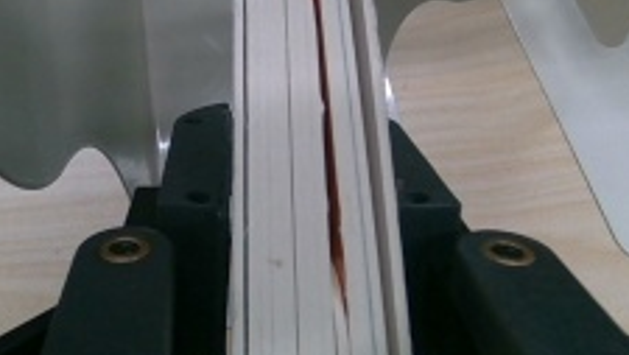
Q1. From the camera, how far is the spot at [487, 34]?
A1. 0.234 metres

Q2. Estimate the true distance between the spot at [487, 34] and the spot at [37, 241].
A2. 0.176 metres

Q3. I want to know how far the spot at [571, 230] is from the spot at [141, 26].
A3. 0.162 metres

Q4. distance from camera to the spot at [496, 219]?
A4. 0.208 metres

